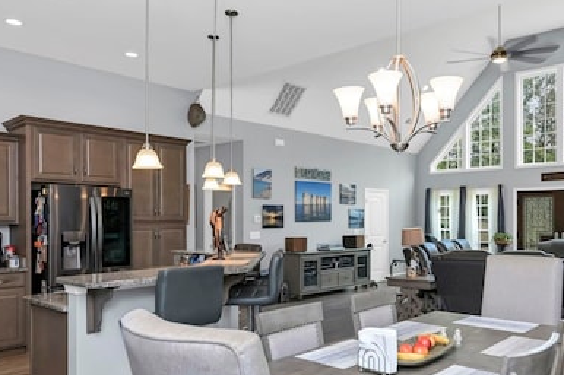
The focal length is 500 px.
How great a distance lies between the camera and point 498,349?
218cm

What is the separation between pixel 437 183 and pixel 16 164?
8723 millimetres

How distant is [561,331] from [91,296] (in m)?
2.32

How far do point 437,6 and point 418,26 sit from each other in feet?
1.51

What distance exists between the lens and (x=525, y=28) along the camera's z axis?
971 centimetres

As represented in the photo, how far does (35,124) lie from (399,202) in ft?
26.0

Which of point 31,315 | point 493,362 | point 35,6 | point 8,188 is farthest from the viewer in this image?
point 8,188

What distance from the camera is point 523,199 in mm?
10062

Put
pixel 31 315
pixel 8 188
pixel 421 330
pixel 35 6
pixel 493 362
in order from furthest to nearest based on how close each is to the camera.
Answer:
1. pixel 8 188
2. pixel 35 6
3. pixel 31 315
4. pixel 421 330
5. pixel 493 362

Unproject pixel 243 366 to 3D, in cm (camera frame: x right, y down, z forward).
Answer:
(-8, 40, 108)

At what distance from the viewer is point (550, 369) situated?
1509mm

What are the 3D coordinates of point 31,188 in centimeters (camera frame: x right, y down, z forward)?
(-250, 4, 530)

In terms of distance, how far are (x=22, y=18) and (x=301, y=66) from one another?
12.8 feet

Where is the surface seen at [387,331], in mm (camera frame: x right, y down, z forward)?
(423, 576, 1902)

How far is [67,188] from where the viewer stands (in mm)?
5340

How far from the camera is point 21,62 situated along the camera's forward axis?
5.80m

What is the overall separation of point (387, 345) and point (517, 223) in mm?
9382

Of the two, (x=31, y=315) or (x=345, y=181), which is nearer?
(x=31, y=315)

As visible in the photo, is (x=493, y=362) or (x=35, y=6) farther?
(x=35, y=6)

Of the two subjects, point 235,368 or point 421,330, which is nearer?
point 235,368

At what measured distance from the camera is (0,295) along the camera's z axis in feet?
16.4

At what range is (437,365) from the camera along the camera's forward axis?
6.50ft

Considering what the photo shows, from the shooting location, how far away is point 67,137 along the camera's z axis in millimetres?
5528
